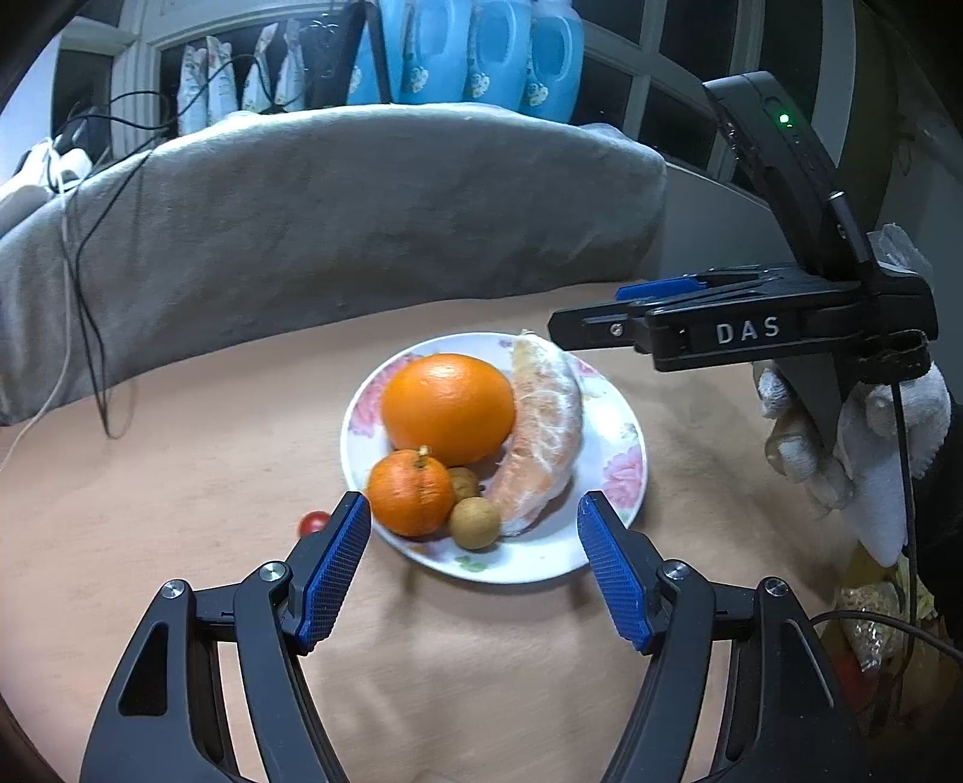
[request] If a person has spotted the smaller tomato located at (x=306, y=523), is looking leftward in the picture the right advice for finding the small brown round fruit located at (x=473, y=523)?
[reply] No.
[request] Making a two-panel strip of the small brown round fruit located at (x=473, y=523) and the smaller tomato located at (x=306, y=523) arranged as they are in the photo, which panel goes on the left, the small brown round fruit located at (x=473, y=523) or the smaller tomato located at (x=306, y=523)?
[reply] The smaller tomato.
